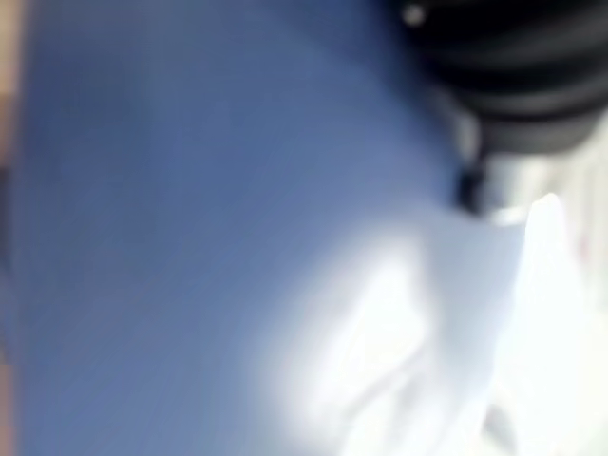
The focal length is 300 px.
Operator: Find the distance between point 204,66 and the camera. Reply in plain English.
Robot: From the lens, point 204,66 is about 69 mm away.
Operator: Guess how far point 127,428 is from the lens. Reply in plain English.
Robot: Measured from the camera, point 127,428 is 79 mm away.
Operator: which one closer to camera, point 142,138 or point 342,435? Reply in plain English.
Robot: Of point 142,138 and point 342,435, the camera is closer to point 142,138.
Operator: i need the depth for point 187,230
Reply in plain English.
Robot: The distance between the lens and point 187,230 is 75 mm.
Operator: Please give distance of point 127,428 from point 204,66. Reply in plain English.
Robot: Point 127,428 and point 204,66 sit about 95 mm from each other.
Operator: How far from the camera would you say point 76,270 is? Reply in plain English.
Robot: Seen from the camera, point 76,270 lies at a depth of 70 mm.
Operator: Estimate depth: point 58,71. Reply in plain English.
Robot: From the viewpoint of this photo, point 58,71 is 63 mm away.
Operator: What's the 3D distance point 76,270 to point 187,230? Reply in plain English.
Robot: Straight-line distance, point 76,270 to point 187,230: 27 mm.
